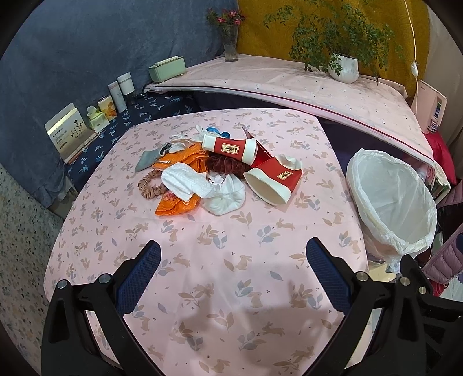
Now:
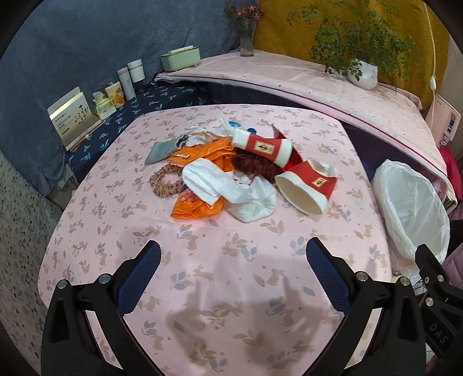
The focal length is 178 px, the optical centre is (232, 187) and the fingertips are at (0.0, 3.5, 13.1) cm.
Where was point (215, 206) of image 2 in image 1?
[190, 203]
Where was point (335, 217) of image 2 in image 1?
[303, 207]
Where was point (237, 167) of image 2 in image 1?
[210, 168]
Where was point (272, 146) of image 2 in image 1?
[237, 147]
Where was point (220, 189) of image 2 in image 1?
[192, 187]
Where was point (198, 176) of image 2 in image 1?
[174, 178]
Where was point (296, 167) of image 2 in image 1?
[263, 164]
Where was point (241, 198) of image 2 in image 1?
[210, 194]
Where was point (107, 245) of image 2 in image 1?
[104, 243]
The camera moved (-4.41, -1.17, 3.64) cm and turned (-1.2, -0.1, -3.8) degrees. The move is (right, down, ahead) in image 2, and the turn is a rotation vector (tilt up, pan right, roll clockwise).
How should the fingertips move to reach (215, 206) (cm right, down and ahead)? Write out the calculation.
In image 1: (190, 203)
Lens distortion: small
Without the rotation = (190, 203) rotated by (1.2, 0.1, 3.8) degrees = (190, 196)
Shift in x = 190 - 215 = -25 px
Pixels from centre = 190 - 232 = -42 px
Depth = (focal length * move right - pixels from centre * move ahead) / shift = (178 * (-4.41) - (-42) * 3.64) / (-25) = (-784.98 - (-152.88)) / (-25) = -632.1 / (-25) = 25.3 cm
Right of the camera = (x - centre x) * depth / focal length = (215 - 232) * 25.3 / 178 = -2.4 cm
Down from the camera = (y - centre y) * depth / focal length = (206 - 187) * 25.3 / 178 = 2.7 cm
Offset = (right, down, depth) - fingertips = (-2.4, 2.7, 25.3) - (0.0, 3.5, 13.1) = (-2.4, -0.8, 12.2) cm
Is that point where the fingertips would close? no
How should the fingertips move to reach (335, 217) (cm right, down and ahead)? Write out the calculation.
In image 1: (303, 207)
Lens distortion: too large to triangulate
Depth by eye: about 23.8 cm
Right of the camera: about 15.9 cm
Down from the camera: about 4.7 cm
Offset = (right, down, depth) - fingertips = (15.9, 4.7, 23.8) - (0.0, 3.5, 13.1) = (15.9, 1.2, 10.7) cm
Is that point where the fingertips would close? no
